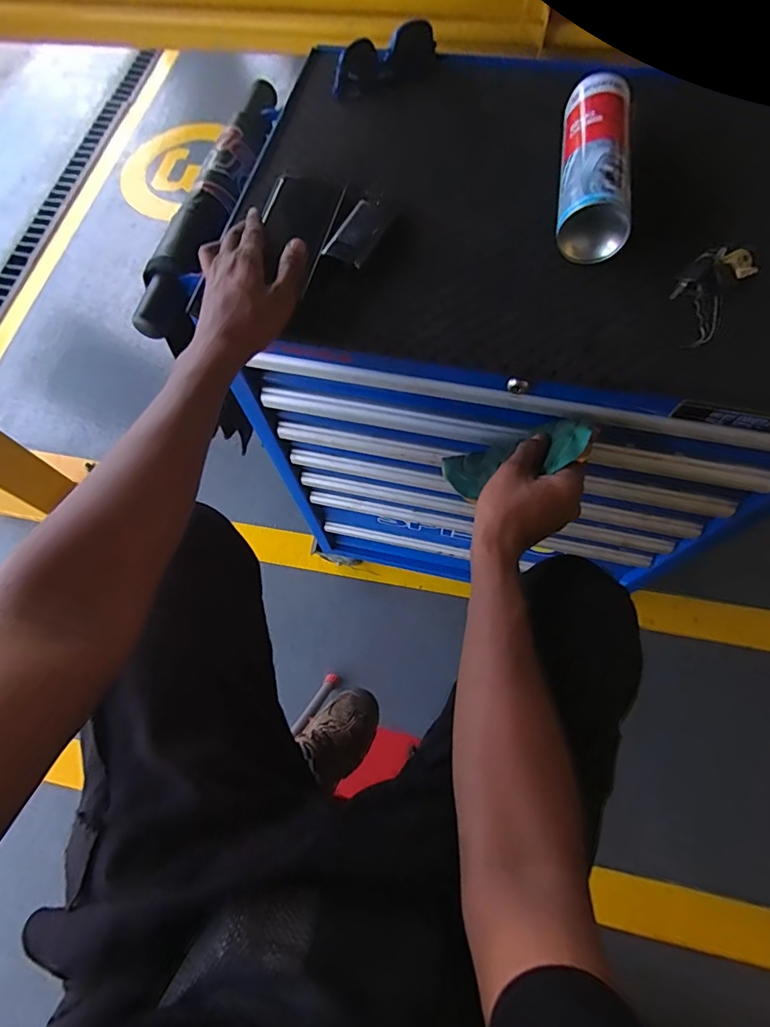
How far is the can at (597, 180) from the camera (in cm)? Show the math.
Endpoints: (593, 73), (592, 265)
True size ≈ 19.7 cm
Size in the image = sqrt((593 - 592)^2 + (265 - 73)^2) = 192 px
Focal length ≈ 500 px
Distance from the camera = focal length * true size / size in the image = 500 * 19.7 / 192 = 51.3 cm
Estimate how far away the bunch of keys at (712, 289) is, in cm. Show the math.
Endpoints: (753, 252), (688, 347)
True size ≈ 11.0 cm
Size in the image = sqrt((753 - 688)^2 + (347 - 252)^2) = 115 px
Distance from the camera = focal length * true size / size in the image = 500 * 11.0 / 115 = 47.8 cm
